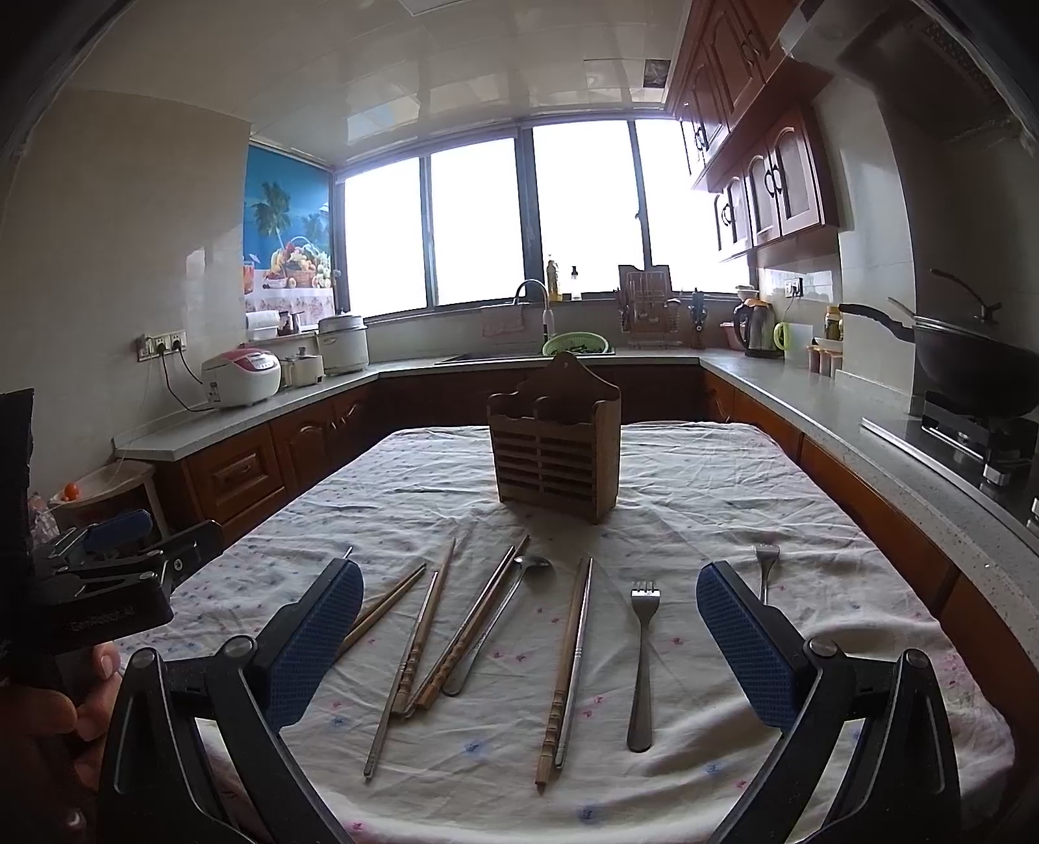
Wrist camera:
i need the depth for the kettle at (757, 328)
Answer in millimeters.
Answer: 1432 millimeters.
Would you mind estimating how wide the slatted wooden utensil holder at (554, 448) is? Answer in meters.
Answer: 0.159 meters.
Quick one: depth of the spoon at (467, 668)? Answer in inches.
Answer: 10.0 inches.
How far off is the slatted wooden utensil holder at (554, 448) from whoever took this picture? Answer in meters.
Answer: 0.451 meters.
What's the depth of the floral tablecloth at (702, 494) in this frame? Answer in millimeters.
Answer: 484 millimeters.
